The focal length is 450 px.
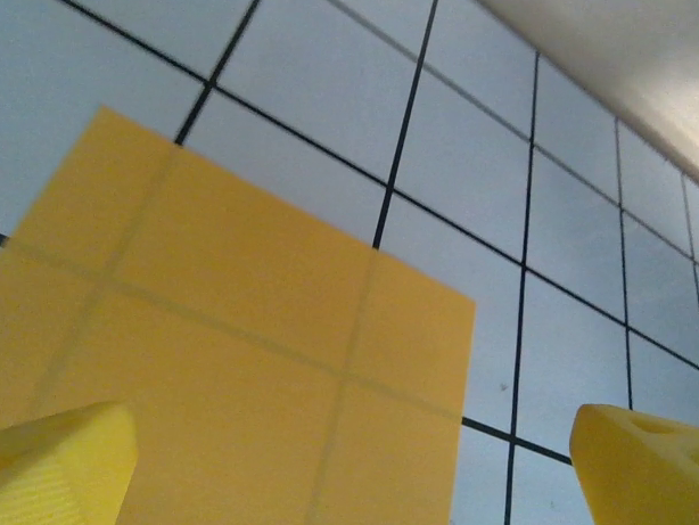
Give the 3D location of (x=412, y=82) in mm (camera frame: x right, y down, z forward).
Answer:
(38, -108, 270)

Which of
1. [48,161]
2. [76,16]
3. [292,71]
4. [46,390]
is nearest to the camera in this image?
[46,390]

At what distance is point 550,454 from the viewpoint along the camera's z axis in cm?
23.4

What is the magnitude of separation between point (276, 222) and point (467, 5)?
248 mm

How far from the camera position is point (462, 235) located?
0.252m

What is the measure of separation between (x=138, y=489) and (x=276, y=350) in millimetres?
65

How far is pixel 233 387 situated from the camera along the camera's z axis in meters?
0.166

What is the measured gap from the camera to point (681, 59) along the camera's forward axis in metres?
0.370

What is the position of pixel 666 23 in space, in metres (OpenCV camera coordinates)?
(0.247, -0.186, 0.348)

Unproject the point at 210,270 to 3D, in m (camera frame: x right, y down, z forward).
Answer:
(-0.054, 0.003, 0.174)

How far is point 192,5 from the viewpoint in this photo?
0.208m

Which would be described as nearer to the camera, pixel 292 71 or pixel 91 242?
pixel 91 242

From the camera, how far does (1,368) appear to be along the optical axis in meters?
0.134

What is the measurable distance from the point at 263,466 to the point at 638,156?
0.403 meters

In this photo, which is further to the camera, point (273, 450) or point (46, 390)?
point (273, 450)

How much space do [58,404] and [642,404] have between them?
319 millimetres

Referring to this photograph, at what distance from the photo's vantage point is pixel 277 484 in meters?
0.163

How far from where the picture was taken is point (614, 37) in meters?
0.364

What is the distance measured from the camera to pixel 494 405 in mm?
225

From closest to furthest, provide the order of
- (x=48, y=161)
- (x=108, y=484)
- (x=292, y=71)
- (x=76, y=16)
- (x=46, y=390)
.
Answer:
1. (x=108, y=484)
2. (x=46, y=390)
3. (x=48, y=161)
4. (x=76, y=16)
5. (x=292, y=71)

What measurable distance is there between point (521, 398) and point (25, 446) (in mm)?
222

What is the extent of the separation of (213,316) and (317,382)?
4.9 centimetres

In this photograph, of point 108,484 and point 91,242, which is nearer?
point 108,484
